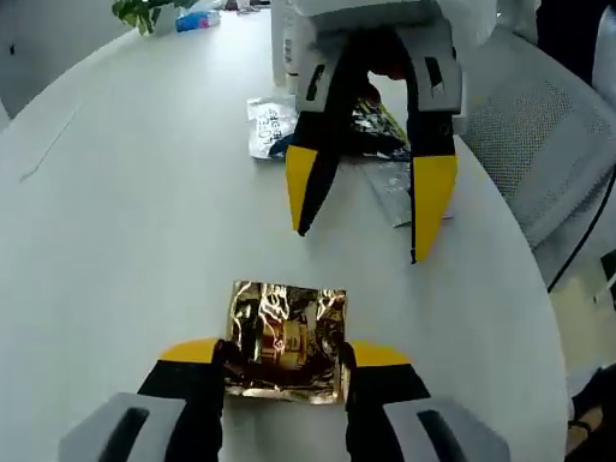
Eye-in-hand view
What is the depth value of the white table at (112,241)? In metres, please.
0.147 metres
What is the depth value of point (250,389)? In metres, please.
0.103 metres
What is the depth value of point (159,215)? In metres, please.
0.163 metres
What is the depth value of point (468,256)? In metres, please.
0.165 metres
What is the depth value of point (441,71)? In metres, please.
0.096 metres
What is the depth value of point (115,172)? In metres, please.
0.187 metres
